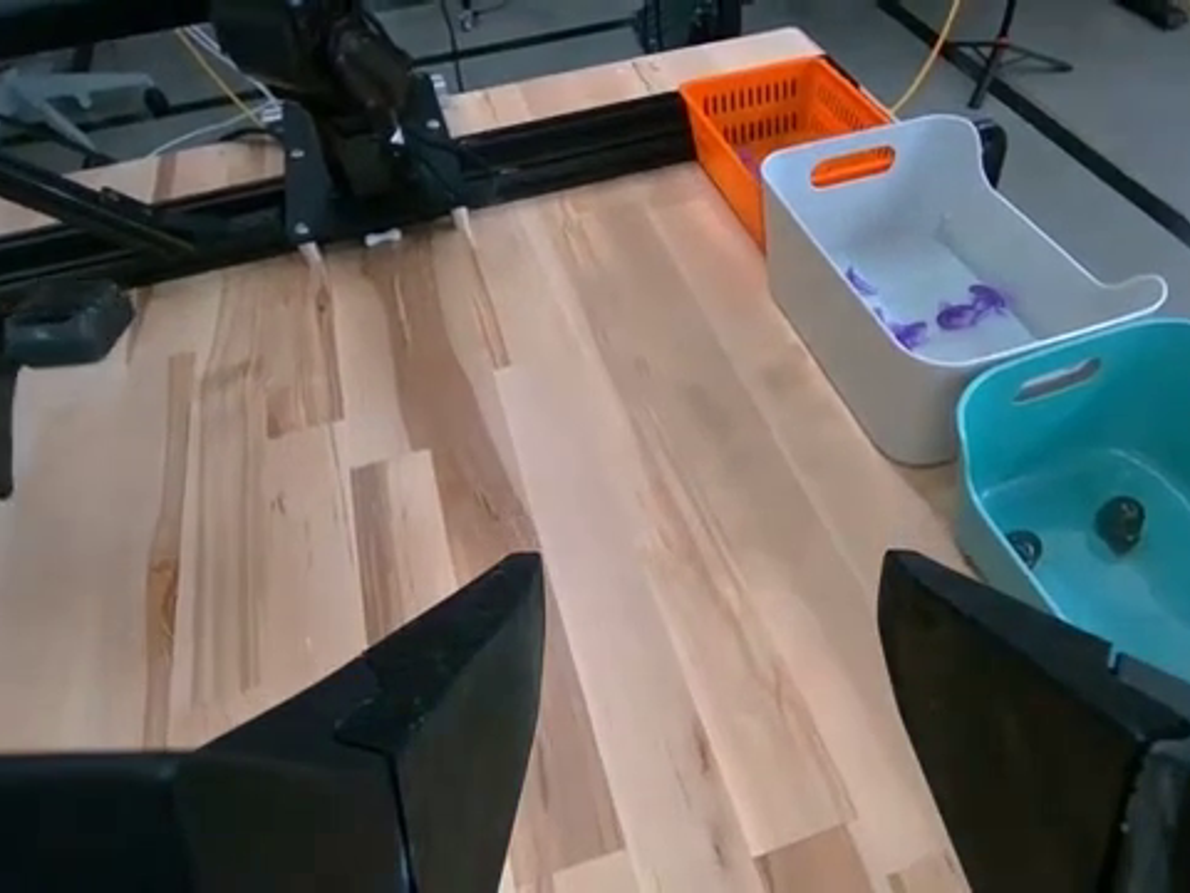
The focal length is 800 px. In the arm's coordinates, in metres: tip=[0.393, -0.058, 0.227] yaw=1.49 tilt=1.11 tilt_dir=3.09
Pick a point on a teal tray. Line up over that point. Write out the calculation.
Teal tray: at (1154, 413)
Going straight down, the gripper lands: below the image
Offset right in the image ≈ 0.221 m
Offset up in the image ≈ 0.214 m
Image right, in the arm's axes = (cos(yaw), sin(yaw)) = (cos(1.49), sin(1.49)) = (0.081, 0.997)
Image up, in the arm's axes = (-sin(yaw), cos(yaw)) = (-0.997, 0.081)
Move = offset right × image right + offset up × image up = 0.221 × (0.081, 0.997) + 0.214 × (-0.997, 0.081) = (-0.195, 0.238) m
Goal = tip + move = (0.393, -0.058) + (-0.195, 0.238) = (0.198, 0.180) m
Length of the move = √((-0.195)² + 0.238²) = 0.308 m
Already lined up (within 0.02 m)? 0.308 ≥ 0.02, so no
